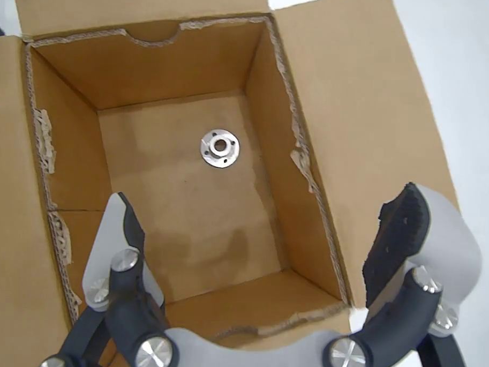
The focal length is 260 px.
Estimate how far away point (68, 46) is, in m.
0.227
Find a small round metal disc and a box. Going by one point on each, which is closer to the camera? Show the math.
Small round metal disc: pixel (219, 147), depth ≈ 37.9 cm
Box: pixel (153, 40), depth ≈ 25.5 cm
Depths: 25.5 < 37.9
Closer: box
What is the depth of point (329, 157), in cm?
24.0
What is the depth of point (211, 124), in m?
0.385
